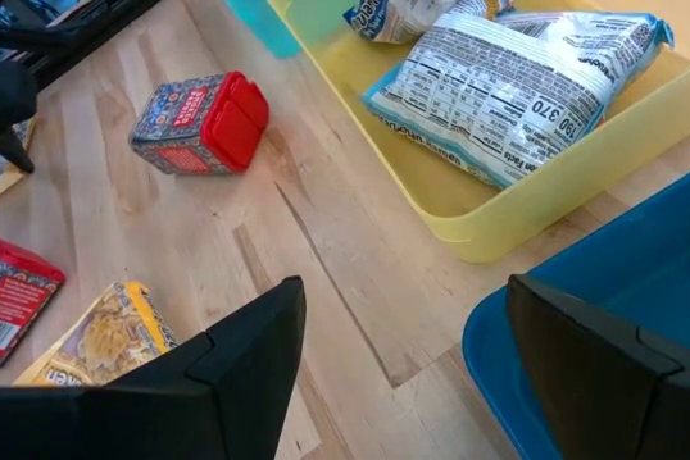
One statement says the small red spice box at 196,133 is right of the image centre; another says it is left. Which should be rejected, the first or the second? The first.
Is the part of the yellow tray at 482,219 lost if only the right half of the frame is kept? No.
